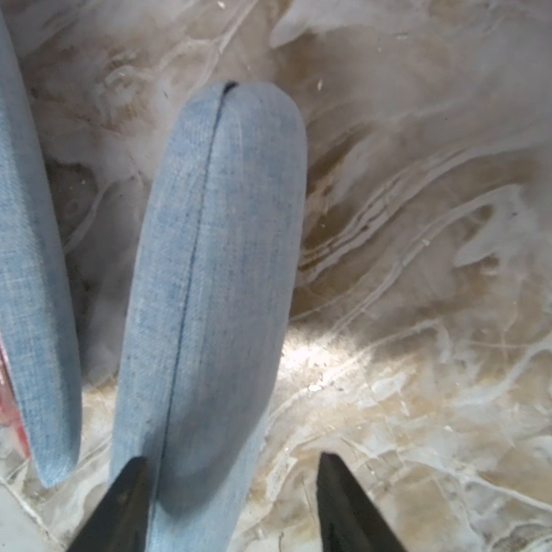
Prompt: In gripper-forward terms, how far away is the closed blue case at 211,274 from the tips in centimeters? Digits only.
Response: 0.9

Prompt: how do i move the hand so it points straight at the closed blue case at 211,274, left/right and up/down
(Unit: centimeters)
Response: 0.6 left, 4.9 up

